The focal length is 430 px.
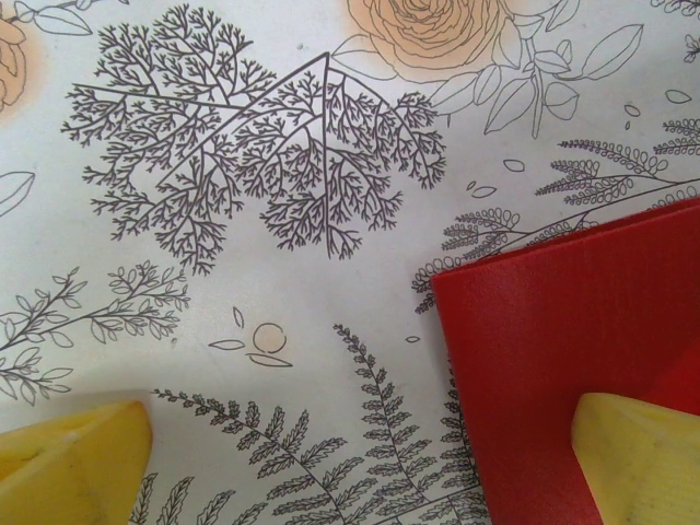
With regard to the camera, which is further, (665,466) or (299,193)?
(299,193)

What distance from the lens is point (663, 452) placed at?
0.220 ft

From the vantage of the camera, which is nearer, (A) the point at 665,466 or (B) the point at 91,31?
(A) the point at 665,466

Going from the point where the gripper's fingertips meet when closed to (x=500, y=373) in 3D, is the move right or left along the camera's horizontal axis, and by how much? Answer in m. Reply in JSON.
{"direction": "right", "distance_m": 0.031}

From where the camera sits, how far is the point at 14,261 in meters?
0.093

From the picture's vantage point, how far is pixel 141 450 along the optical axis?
91 millimetres

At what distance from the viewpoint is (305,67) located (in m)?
0.099

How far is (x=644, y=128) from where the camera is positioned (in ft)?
0.352

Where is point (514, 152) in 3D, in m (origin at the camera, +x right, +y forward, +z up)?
(0.039, 0.104, 0.027)

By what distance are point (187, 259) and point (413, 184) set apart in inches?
2.18

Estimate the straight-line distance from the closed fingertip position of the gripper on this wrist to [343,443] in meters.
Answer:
0.011

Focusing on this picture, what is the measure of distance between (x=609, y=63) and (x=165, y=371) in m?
0.131

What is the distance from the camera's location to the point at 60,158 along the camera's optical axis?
9.4cm

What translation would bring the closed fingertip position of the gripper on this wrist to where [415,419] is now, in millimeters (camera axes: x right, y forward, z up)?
(13, 8, -3)

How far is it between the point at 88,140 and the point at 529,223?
0.105 meters

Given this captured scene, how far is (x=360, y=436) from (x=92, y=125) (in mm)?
94

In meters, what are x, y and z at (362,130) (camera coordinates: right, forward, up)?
(0.002, 0.101, 0.031)

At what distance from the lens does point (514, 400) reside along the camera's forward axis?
9.5 centimetres

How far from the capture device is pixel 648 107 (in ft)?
0.353

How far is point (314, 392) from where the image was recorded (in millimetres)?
99

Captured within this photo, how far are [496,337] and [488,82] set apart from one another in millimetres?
61

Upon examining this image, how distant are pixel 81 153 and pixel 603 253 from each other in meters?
0.119

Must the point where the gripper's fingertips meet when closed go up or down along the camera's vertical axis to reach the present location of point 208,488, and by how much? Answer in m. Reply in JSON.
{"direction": "down", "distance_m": 0.017}

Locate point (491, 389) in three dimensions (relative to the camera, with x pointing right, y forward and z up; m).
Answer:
(0.031, 0.095, -0.028)
